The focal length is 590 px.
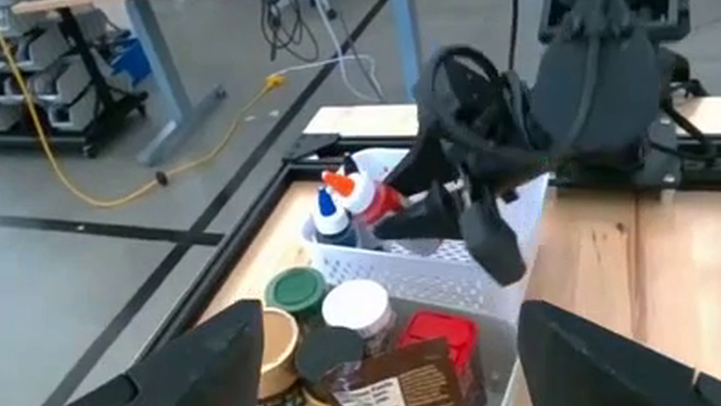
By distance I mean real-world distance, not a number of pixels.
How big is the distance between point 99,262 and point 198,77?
1611 millimetres

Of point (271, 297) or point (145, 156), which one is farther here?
point (145, 156)

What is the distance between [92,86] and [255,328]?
10.413 feet

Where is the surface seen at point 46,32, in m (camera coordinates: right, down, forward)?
(-1.445, -0.786, 2.698)

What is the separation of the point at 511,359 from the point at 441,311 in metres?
0.055

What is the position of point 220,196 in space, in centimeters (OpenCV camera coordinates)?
(-57.1, -2.5, 239.8)

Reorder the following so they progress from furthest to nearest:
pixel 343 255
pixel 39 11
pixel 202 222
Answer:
pixel 39 11 → pixel 202 222 → pixel 343 255

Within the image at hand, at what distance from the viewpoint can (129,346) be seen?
70.80 inches

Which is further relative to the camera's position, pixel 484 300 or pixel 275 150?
pixel 275 150

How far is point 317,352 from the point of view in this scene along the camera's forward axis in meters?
0.360

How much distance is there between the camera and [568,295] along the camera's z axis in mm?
508

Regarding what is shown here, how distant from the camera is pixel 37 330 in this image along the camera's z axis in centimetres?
193.7

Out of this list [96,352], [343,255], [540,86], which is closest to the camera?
[540,86]

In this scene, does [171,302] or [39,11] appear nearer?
[171,302]

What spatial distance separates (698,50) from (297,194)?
248.3 cm

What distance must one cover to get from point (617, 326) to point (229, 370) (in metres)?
0.454

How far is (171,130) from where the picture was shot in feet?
9.392

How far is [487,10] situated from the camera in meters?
3.336

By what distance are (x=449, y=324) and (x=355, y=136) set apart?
42.3 cm

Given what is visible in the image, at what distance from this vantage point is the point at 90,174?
2.775 meters

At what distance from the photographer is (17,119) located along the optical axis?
116.96 inches

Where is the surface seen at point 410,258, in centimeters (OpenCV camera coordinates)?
(3.9, 4.4, 47.0)

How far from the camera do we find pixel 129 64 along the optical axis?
3237 mm
